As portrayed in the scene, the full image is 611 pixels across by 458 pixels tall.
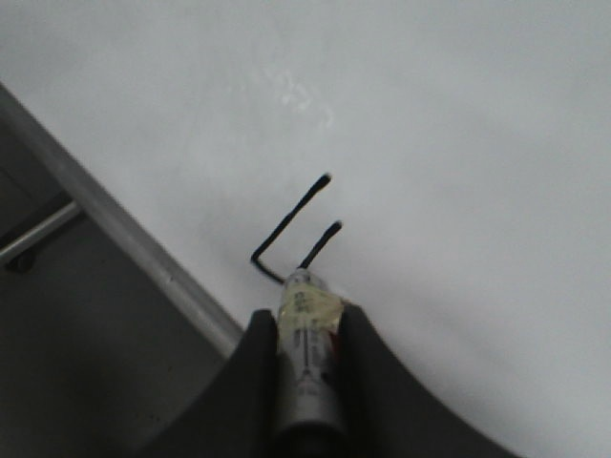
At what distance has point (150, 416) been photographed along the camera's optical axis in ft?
3.454

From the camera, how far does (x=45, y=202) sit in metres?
1.180

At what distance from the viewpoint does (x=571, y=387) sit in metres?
0.159

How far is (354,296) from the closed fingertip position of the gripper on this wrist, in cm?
8.1

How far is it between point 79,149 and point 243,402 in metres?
0.248

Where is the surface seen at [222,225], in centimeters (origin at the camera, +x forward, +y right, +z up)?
(22.7, -4.2, -0.3)

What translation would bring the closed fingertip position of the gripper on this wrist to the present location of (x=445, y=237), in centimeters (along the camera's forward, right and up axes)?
(5.7, 5.0, 2.5)

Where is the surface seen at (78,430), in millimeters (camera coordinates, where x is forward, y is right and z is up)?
(1039, -509, -467)

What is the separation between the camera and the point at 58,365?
111.0cm

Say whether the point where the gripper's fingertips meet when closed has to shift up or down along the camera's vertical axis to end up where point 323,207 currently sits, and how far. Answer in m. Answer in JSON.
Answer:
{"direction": "up", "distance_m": 0.037}

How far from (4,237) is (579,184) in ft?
4.235

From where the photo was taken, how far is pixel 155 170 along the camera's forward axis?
247 mm

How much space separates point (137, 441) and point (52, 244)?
0.573 metres

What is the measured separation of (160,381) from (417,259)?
3.454 ft

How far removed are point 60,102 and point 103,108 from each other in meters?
0.040

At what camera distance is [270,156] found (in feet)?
0.689

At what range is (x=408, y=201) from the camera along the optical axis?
180 mm

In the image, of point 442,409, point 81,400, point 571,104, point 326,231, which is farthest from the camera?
point 81,400

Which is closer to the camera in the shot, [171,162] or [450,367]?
[450,367]

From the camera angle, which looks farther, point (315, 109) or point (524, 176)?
point (315, 109)

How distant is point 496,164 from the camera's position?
164 mm

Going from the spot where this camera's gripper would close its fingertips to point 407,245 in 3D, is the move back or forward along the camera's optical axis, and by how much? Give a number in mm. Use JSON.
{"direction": "forward", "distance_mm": 65}

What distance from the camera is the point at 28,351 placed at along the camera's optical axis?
112.7 cm

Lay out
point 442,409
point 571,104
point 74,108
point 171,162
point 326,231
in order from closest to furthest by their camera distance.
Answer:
point 442,409 < point 571,104 < point 326,231 < point 171,162 < point 74,108

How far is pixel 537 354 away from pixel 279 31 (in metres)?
0.162

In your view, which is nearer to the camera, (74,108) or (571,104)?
(571,104)

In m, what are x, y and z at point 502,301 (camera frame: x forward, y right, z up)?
(0.167, 0.069, -0.029)
